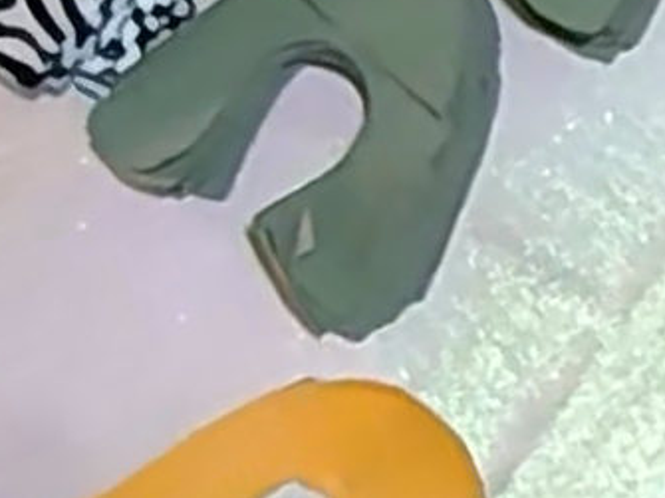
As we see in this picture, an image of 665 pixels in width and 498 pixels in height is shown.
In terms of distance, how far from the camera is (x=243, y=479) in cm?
67.1

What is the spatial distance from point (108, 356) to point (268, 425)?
3.26 inches

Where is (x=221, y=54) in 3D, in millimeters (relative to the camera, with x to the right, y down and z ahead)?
(-52, -90, 708)

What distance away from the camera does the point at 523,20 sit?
73.3cm

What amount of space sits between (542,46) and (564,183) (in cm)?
6.8

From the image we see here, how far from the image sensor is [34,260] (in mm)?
717

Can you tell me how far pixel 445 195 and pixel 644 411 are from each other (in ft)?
0.426

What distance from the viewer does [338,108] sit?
75.4 centimetres

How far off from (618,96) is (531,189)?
64 mm

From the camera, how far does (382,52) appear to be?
711 mm

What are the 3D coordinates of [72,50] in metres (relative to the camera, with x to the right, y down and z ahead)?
(-0.120, -0.092, 0.709)

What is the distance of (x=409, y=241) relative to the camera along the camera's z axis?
2.273 feet

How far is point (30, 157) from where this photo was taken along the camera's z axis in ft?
2.408

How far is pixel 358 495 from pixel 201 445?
0.234 feet

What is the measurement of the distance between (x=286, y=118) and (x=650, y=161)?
0.569 ft

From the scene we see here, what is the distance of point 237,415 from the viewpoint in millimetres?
677

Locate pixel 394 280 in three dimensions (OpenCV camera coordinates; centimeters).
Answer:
(2.8, 1.4, 69.2)

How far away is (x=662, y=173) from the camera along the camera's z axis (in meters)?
0.718
